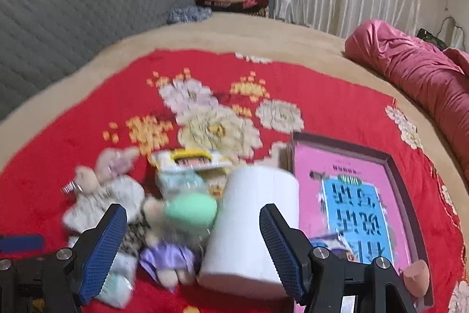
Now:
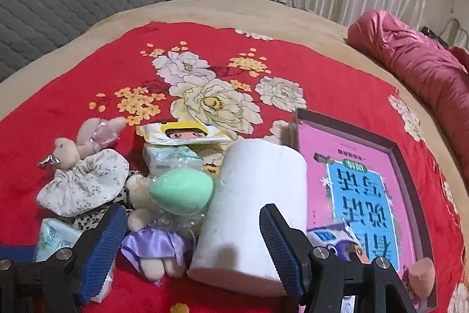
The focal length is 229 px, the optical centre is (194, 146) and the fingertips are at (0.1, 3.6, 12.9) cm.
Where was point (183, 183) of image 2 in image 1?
[191, 203]
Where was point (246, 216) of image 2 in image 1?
[246, 228]
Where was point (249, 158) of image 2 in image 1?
[248, 180]
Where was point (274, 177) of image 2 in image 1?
[271, 195]
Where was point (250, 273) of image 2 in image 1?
[252, 277]
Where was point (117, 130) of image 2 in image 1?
[131, 159]
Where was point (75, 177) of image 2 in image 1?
[97, 201]
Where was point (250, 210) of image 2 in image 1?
[250, 223]
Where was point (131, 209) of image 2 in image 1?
[147, 227]
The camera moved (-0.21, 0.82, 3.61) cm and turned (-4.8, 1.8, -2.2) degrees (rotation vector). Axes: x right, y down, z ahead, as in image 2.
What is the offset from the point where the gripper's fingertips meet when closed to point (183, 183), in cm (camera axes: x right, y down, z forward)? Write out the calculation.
In image 1: (191, 203)
Lens distortion: small
With the camera's turn undone = (191, 203) rotated by (4.8, -1.8, 2.2) degrees = (182, 183)
Parallax in x = 182 - 183 = -1 px, too small to triangulate
Depth ≈ 17.7 cm
Right of the camera = (x - centre x) × depth / focal length = (183 - 194) × 17.7 / 229 = -0.9 cm
Down from the camera = (y - centre y) × depth / focal length = (183 - 146) × 17.7 / 229 = 2.9 cm
From the fingertips = (right, down, depth) - fingertips = (-0.9, 2.9, 17.7) - (0.1, 3.6, 12.9) = (-1.0, -0.7, 4.8) cm
If I closed now, would that point be between the fingertips? no
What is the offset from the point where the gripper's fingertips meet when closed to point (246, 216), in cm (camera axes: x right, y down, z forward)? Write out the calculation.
In image 1: (246, 228)
Lens distortion: too large to triangulate
Depth ≈ 15.3 cm
Right of the camera ≈ 3.6 cm
Down from the camera ≈ 4.9 cm
From the fingertips = (right, down, depth) - fingertips = (3.6, 4.9, 15.3) - (0.1, 3.6, 12.9) = (3.5, 1.3, 2.4) cm
If I closed now, would that point be between the fingertips? no
